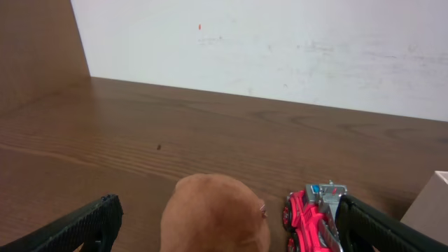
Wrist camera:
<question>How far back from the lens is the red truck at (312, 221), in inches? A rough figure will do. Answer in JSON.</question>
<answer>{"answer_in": 9}</answer>
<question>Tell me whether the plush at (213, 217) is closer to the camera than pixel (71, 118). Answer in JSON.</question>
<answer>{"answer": true}</answer>
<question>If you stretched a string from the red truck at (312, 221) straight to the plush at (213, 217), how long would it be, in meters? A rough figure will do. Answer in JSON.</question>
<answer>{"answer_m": 0.10}</answer>
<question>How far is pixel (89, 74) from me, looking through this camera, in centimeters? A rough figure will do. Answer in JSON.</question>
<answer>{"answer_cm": 69}</answer>
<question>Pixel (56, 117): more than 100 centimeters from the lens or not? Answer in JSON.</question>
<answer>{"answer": false}</answer>
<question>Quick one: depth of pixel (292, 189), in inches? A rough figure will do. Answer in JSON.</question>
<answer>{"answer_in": 13}</answer>
